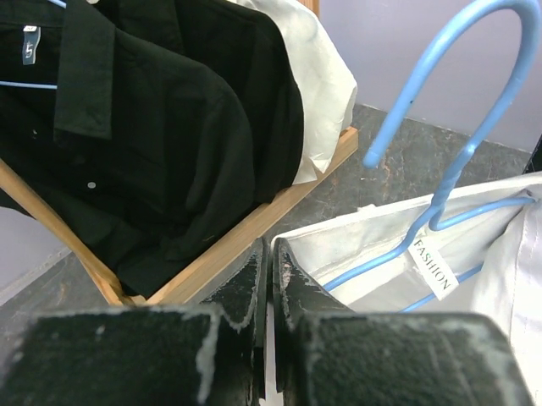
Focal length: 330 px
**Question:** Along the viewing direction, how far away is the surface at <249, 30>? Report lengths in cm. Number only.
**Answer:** 32.9

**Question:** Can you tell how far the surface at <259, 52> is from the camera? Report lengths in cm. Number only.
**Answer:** 34.4

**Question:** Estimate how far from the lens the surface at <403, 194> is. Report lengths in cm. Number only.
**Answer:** 63.1

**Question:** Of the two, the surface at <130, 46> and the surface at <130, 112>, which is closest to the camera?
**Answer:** surface at <130, 46>

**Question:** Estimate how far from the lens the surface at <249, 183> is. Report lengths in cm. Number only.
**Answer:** 43.8

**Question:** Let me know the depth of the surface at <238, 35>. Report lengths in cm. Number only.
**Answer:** 33.4

